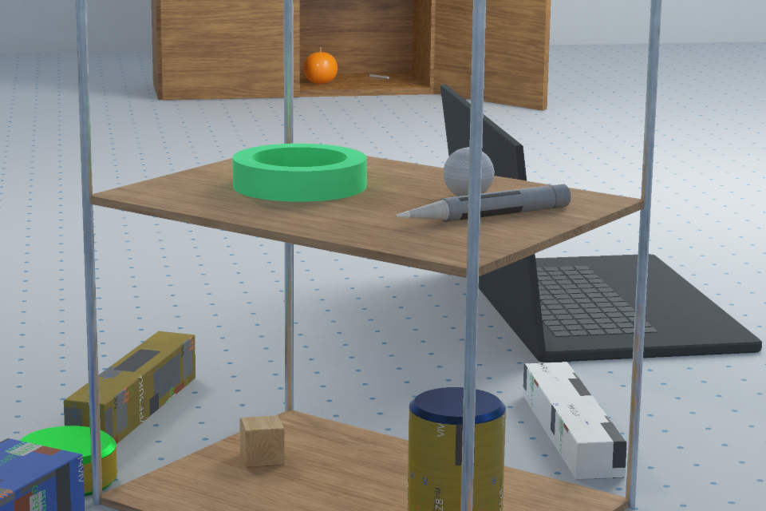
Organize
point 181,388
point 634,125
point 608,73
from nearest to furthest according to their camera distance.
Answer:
point 181,388 → point 634,125 → point 608,73

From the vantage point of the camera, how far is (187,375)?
171.6 centimetres

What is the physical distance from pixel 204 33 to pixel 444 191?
1871mm

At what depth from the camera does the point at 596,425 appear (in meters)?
1.53

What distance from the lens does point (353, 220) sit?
1.30 meters

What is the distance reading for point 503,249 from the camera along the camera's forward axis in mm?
1227

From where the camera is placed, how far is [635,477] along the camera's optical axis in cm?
143.5

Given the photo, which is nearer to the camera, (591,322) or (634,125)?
(591,322)

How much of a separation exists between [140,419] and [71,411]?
8.6 centimetres

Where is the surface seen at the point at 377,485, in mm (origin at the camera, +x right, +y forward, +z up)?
(-4, 1465, -191)

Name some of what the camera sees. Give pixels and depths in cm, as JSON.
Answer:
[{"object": "laptop", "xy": [591, 286], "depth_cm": 202.6}]

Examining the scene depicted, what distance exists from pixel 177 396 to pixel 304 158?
0.35m

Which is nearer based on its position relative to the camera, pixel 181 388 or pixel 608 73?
pixel 181 388

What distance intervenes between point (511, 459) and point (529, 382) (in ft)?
0.47

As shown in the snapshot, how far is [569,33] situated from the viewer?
3.96 m

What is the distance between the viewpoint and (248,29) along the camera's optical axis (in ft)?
10.53

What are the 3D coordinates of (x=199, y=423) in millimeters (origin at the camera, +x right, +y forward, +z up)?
(-169, 1618, -155)

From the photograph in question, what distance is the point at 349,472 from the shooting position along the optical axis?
1.49m
